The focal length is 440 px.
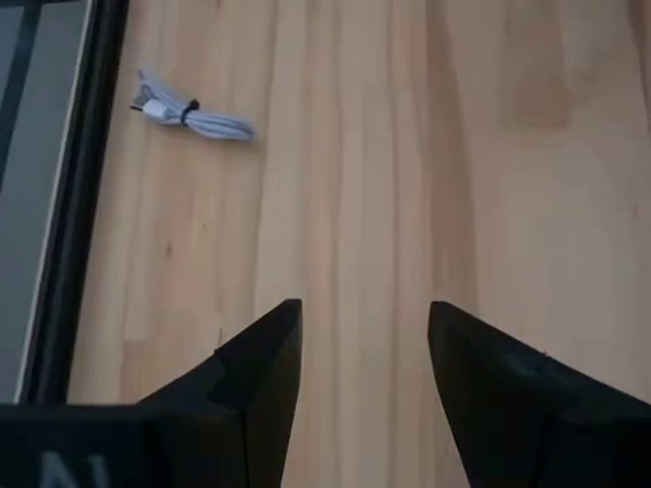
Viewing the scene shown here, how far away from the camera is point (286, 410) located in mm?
85

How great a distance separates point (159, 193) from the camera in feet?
1.074

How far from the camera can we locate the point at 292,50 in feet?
1.109

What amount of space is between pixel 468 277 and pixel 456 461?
0.358ft

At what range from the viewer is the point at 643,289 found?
0.837 ft

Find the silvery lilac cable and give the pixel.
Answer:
(191,115)

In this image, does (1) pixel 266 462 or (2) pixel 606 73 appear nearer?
(1) pixel 266 462

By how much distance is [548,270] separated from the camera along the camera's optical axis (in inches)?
10.52

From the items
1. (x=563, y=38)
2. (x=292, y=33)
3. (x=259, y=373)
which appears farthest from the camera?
(x=292, y=33)

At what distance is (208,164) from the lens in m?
0.326

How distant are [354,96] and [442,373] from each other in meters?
0.262

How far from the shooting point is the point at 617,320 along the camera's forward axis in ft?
0.832

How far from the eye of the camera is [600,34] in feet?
0.979

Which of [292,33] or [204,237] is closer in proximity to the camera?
[204,237]

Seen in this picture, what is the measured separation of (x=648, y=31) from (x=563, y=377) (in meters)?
0.335

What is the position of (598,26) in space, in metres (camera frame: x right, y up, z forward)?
(0.190, 0.151, 0.300)

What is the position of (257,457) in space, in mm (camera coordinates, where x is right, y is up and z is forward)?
(-10, -32, 65)

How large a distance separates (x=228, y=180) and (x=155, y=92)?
88mm
